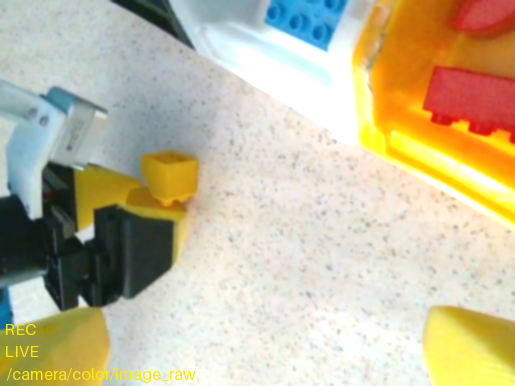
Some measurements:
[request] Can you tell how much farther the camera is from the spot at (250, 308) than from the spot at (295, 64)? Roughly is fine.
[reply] Something like 104 mm.
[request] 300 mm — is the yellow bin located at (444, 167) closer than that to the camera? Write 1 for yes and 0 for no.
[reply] 1
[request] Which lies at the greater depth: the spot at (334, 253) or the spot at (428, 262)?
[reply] The spot at (334, 253) is deeper.
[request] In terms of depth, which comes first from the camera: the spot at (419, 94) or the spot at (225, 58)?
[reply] The spot at (419, 94) is closer to the camera.
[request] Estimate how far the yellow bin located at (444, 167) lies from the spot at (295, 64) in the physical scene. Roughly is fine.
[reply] roughly 88 mm
